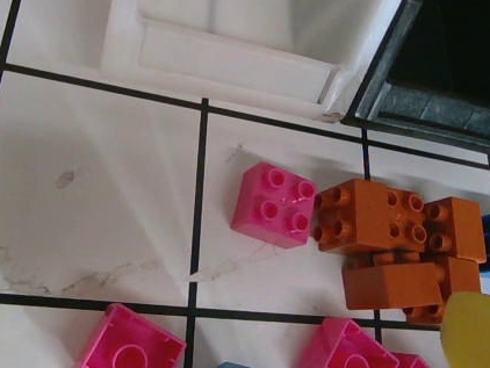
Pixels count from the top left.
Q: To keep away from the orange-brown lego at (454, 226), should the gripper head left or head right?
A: Left.
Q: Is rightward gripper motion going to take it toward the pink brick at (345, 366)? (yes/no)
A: Yes.
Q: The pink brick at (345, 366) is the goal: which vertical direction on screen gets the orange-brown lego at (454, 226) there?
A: Down.
